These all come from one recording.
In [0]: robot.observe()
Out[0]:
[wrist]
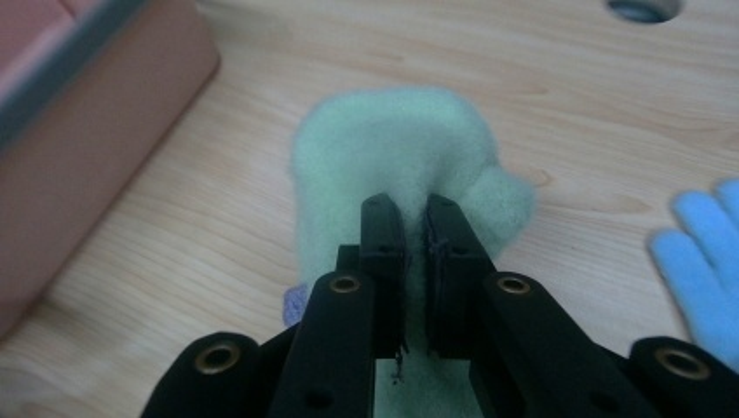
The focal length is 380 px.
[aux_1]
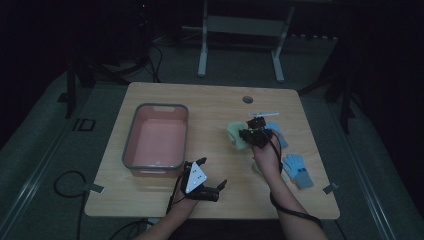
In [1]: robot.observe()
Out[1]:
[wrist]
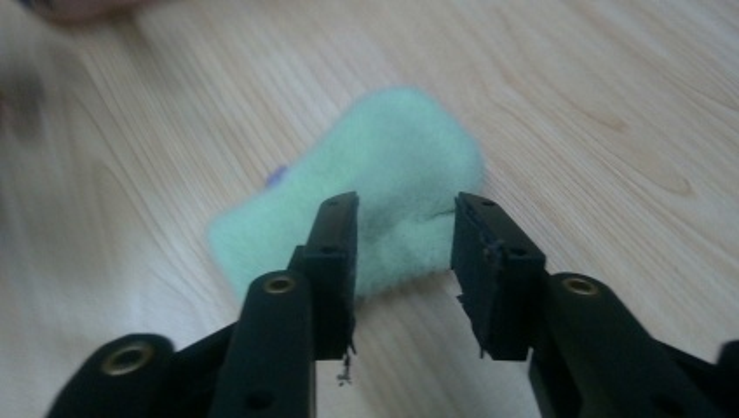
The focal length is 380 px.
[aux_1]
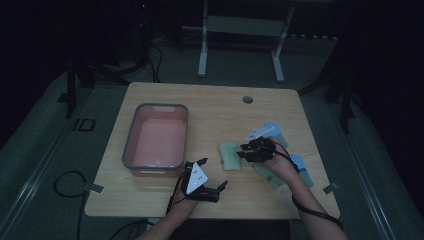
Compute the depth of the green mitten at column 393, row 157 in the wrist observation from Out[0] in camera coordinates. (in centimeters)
Around 13.1 cm.
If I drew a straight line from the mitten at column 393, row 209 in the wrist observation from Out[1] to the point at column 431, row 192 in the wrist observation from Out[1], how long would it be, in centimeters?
Around 1.4 cm.
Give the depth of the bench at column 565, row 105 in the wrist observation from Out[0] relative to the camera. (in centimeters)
The depth is 23.6 cm.
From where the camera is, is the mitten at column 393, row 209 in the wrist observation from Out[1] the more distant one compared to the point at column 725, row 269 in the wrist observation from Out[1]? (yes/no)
No
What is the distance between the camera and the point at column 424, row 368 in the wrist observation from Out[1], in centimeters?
Around 14.2 cm.
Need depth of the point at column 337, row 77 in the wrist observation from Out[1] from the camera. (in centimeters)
I'd say 19.5 cm.
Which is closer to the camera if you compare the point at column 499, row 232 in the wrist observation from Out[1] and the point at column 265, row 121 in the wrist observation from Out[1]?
The point at column 499, row 232 in the wrist observation from Out[1] is the nearer one.
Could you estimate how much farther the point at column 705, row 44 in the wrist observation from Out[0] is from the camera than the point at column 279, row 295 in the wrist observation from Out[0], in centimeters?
Around 4.0 cm, I think.
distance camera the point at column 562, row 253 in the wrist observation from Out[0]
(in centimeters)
The camera is 19.6 cm from the point at column 562, row 253 in the wrist observation from Out[0].
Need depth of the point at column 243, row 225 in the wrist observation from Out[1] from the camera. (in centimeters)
About 13.5 cm from the camera.
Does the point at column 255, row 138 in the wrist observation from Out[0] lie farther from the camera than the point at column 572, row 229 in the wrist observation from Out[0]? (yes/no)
Yes
